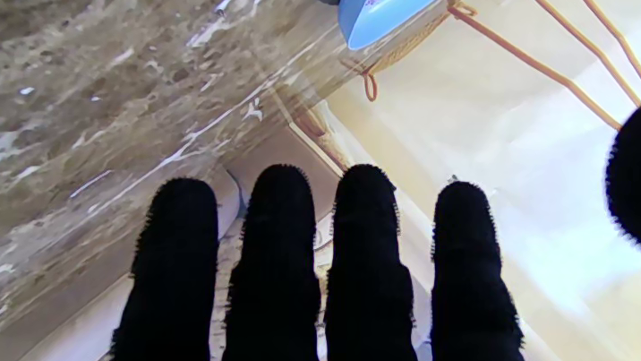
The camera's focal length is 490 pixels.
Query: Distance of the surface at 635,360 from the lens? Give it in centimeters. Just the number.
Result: 50.6
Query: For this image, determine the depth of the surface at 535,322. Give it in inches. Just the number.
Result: 20.1
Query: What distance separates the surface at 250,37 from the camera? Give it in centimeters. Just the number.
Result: 25.3
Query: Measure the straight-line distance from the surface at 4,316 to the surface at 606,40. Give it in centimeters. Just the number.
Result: 71.3
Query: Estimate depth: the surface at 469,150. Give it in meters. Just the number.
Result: 0.561
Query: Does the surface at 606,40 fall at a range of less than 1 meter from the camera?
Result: yes
